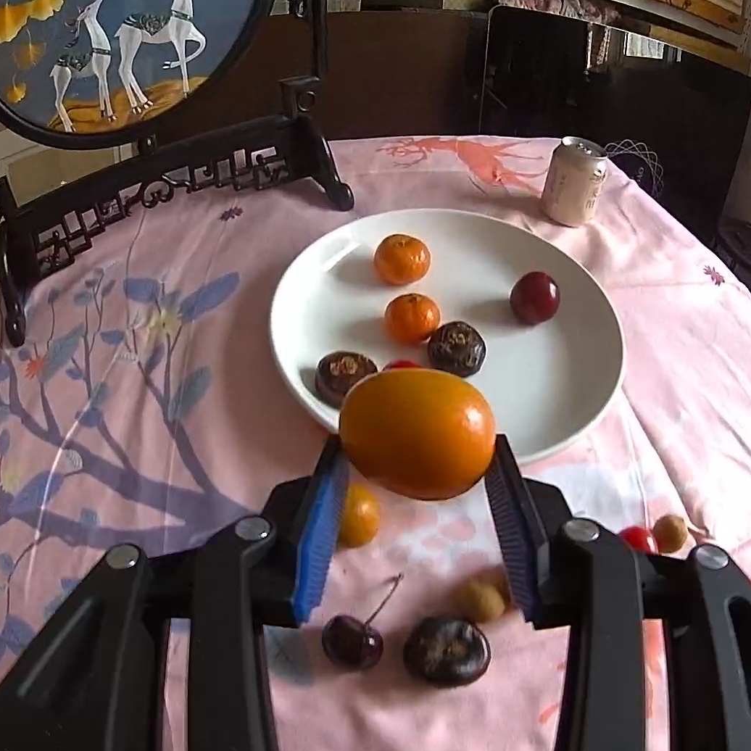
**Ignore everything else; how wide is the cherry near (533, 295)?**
39 mm

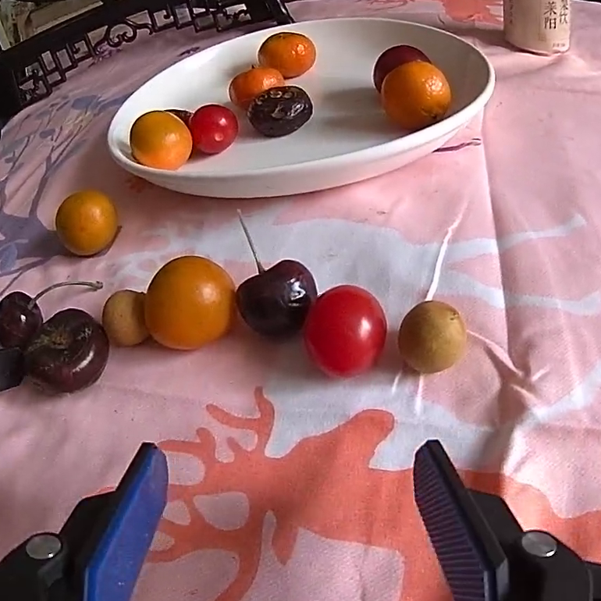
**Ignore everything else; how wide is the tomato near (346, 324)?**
28 mm

